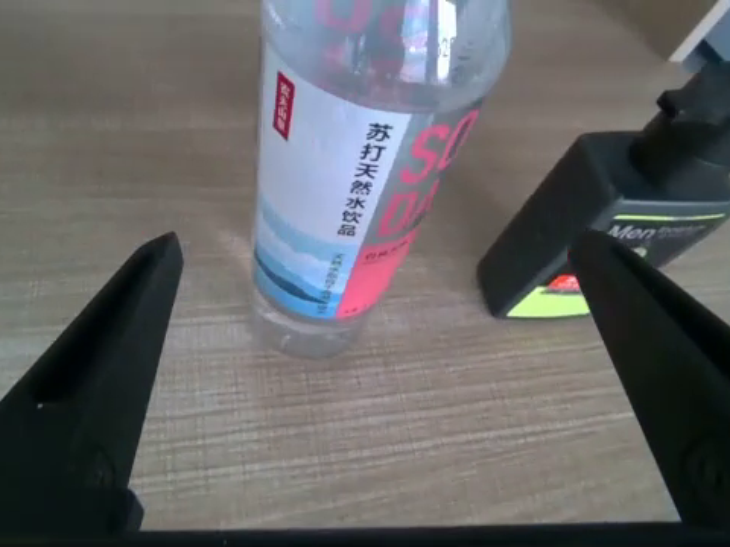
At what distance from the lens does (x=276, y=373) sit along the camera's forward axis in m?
0.23

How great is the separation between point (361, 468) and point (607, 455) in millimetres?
121

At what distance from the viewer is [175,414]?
20.6cm

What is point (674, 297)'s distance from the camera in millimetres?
96

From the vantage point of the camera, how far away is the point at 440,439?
0.23 metres

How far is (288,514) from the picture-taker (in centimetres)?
19.8

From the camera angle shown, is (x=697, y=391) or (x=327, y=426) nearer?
(x=697, y=391)

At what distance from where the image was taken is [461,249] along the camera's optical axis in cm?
28.5

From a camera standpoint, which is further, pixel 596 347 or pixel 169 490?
pixel 596 347

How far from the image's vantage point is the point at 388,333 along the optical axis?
24.8 cm

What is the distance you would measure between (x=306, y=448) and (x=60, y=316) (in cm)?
12.2

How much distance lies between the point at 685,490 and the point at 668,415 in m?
0.01

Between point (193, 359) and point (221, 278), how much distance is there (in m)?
0.04

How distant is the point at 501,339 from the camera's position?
26.1 centimetres

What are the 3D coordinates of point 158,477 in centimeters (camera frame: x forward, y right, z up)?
(19.3, -8.3, -8.2)

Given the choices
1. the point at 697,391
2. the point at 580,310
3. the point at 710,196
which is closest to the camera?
the point at 697,391

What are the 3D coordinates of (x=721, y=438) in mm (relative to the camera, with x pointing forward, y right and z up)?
(79, 54, -25)

